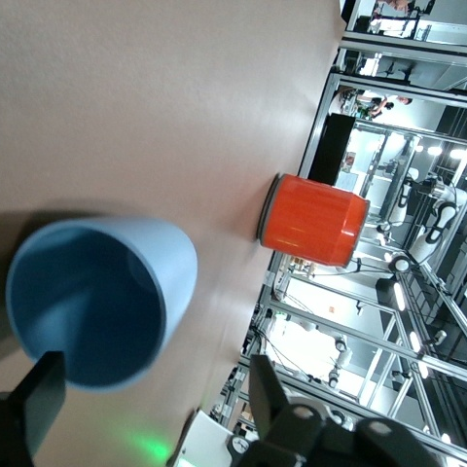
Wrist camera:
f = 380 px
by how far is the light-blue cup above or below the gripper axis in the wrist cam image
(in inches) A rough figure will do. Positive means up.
1
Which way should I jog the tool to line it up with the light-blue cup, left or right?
left
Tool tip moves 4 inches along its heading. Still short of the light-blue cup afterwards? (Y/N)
N.
